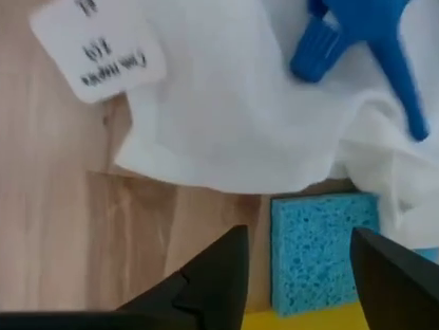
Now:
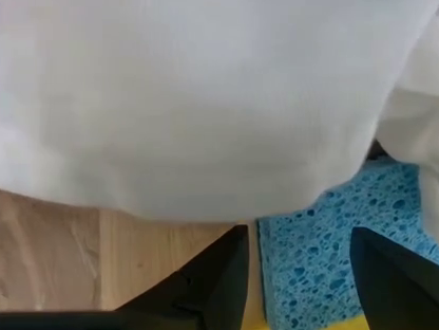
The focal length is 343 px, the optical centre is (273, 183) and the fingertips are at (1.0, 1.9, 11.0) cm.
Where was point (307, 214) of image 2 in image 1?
[303, 220]
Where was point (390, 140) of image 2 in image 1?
[357, 177]
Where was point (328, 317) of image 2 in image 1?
[316, 302]
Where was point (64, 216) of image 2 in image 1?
[154, 206]
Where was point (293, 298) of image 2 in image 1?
[292, 281]
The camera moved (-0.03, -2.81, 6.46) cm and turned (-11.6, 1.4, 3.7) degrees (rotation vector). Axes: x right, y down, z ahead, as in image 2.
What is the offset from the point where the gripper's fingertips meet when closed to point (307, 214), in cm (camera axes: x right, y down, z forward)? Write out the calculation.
Same point in image 1: (303, 220)
Lens distortion: small
Corrected for the turn = (303, 220) rotated by (11.6, -1.4, -3.7) degrees = (295, 149)
Shift in y = 149 - 214 = -65 px
Pixels from centre = 149 - 183 = -34 px
Depth = (focal length * move down - pixels from centre * move ahead) / shift = (343 * (-2.81) - (-34) * 6.46) / (-65) = (-963.83 - (-219.64)) / (-65) = -744.19 / (-65) = 11.4 cm
Right of the camera = (x - centre x) * depth / focal length = (307 - 273) * 11.4 / 343 = 1.1 cm
Down from the camera = (y - centre y) * depth / focal length = (214 - 183) * 11.4 / 343 = 1.0 cm
From the fingertips = (right, down, depth) - fingertips = (1.1, 1.0, 11.4) - (1.0, 1.9, 11.0) = (0.1, -0.9, 0.4) cm
Between the fingers? maybe
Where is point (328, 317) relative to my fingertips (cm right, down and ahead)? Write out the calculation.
Same point in image 1: (316, 302)
Lens distortion: small
Corrected for the turn = (316, 302) rotated by (11.6, -1.4, -3.7) degrees = (311, 226)
Shift in y = 226 - 317 = -91 px
Pixels from centre = 226 - 183 = 43 px
Depth = (focal length * move down - pixels from centre * move ahead) / shift = (343 * (-2.81) - 43 * 6.46) / (-91) = (-963.83 - 277.78) / (-91) = -1241.61 / (-91) = 13.6 cm
Right of the camera = (x - centre x) * depth / focal length = (328 - 273) * 13.6 / 343 = 2.2 cm
Down from the camera = (y - centre y) * depth / focal length = (317 - 183) * 13.6 / 343 = 5.3 cm
From the fingertips = (right, down, depth) - fingertips = (2.2, 5.3, 13.6) - (1.0, 1.9, 11.0) = (1.2, 3.4, 2.6) cm
Between the fingers? no
